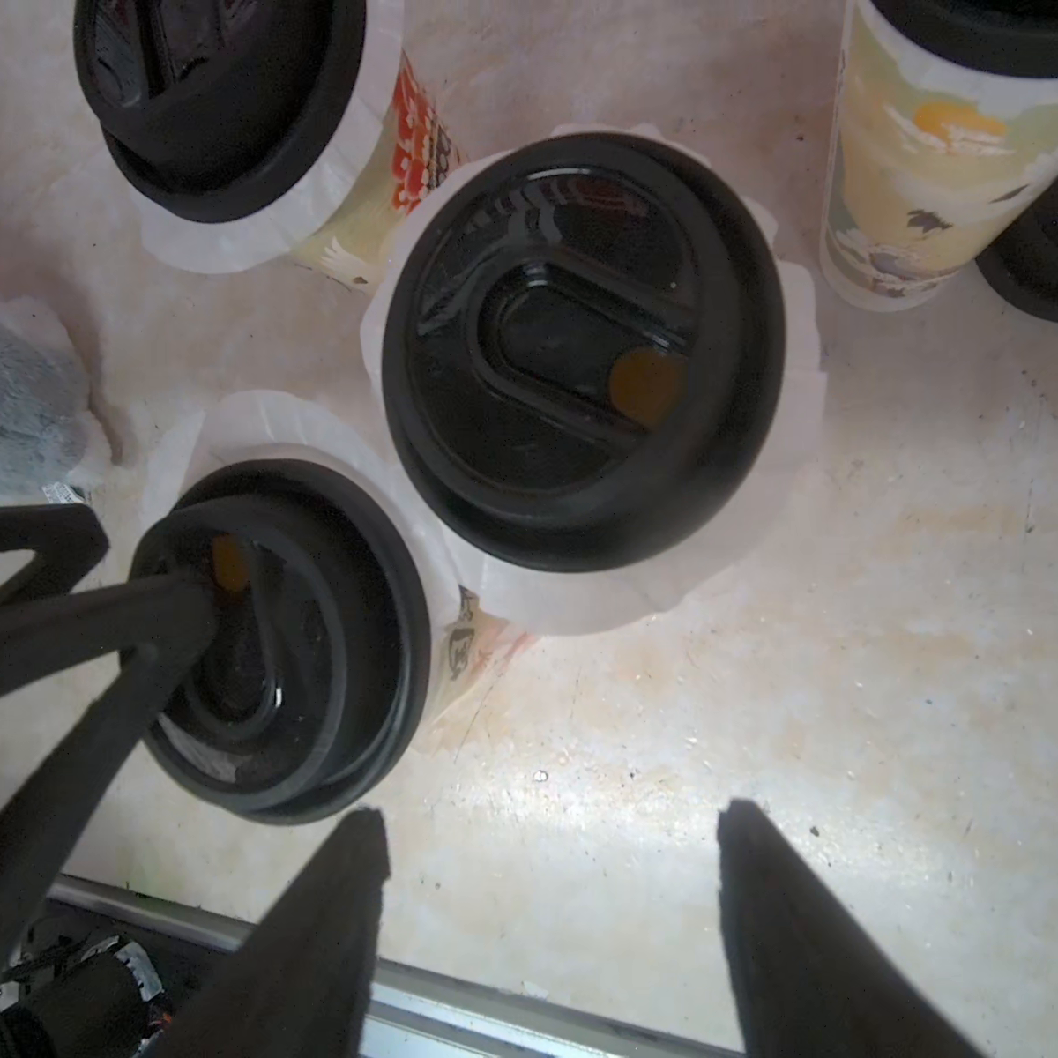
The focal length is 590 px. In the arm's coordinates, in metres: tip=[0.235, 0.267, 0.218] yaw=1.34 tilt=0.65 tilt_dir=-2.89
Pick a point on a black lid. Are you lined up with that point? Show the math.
Black lid: pixel (583, 358)
Spot straight below the gripper: (691, 674)
Gap right in the picture ≈ 0.001 m
Gap up in the picture ≈ 0.083 m
Picture right, in the arm's axes = (cos(yaw), sin(yaw)) = (cos(1.34), sin(1.34)) = (0.229, 0.973)
Picture up, in the arm's axes = (-sin(yaw), cos(yaw)) = (-0.973, 0.229)
Move = gap right × picture right + gap up × picture up = 0.001 × (0.229, 0.973) + 0.083 × (-0.973, 0.229) = (-0.081, 0.020) m
Target = tip + move = (0.235, 0.267) + (-0.081, 0.020) = (0.154, 0.287) m
Distance to move = √((-0.081)² + 0.020²) = 0.083 m
Lined up (within 0.02 m)? 0.083 ≥ 0.02, so no
